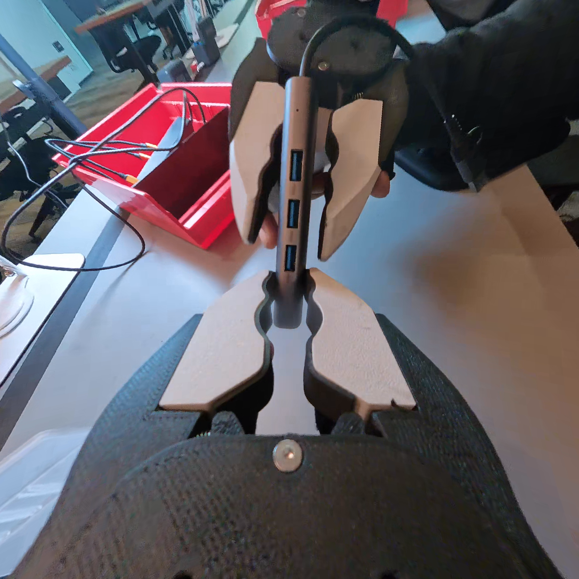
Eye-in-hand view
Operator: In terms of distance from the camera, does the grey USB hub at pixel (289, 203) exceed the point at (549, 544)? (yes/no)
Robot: No.
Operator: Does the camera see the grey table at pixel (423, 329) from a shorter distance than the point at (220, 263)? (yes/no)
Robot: Yes.
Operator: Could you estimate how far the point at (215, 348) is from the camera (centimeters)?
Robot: 7.9 cm.
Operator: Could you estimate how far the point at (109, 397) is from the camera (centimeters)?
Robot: 25.6 cm.
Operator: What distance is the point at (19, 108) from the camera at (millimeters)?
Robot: 1561 mm.
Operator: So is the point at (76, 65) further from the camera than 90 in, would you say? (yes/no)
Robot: Yes.
